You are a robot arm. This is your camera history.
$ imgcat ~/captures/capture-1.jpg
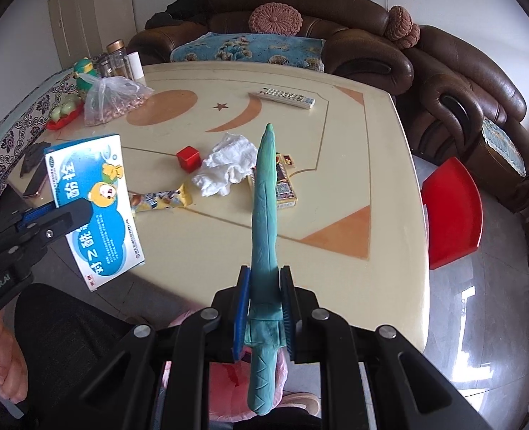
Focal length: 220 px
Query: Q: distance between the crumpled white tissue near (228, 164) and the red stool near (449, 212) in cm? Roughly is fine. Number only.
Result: 51
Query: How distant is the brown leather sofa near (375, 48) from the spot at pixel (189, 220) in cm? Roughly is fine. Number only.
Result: 112
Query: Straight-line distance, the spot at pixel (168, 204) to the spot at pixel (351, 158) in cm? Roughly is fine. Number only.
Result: 33
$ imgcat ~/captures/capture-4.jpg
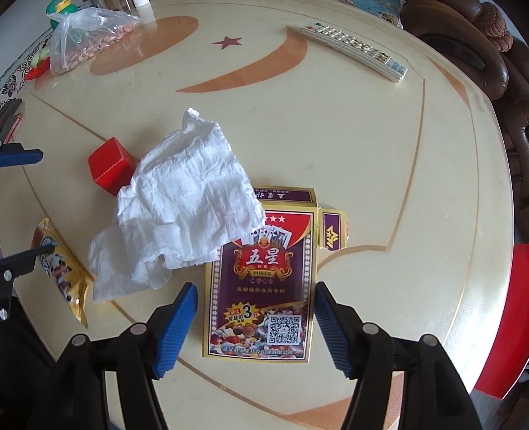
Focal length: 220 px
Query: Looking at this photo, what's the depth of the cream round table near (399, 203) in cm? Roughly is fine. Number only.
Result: 15
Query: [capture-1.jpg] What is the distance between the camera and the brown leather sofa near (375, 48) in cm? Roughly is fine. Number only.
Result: 73
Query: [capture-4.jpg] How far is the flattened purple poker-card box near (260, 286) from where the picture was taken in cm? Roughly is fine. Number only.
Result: 11
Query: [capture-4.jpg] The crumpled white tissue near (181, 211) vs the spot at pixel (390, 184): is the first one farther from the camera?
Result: No.
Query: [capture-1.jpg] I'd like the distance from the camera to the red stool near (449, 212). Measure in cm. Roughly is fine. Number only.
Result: 39
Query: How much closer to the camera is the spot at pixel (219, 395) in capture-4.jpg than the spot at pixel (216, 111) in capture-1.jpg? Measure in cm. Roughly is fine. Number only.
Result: 35
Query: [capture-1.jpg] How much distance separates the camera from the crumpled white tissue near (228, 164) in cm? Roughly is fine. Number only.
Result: 30
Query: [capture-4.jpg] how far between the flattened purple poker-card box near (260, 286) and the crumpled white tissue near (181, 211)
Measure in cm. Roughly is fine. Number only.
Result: 6
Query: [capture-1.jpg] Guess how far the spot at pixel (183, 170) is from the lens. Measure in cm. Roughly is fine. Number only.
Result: 36
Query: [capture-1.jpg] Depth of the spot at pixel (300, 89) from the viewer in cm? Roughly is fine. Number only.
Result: 54
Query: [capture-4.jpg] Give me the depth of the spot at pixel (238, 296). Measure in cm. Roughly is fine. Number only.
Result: 10
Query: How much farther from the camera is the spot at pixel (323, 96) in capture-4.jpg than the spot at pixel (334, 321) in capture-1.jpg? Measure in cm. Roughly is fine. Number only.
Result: 11
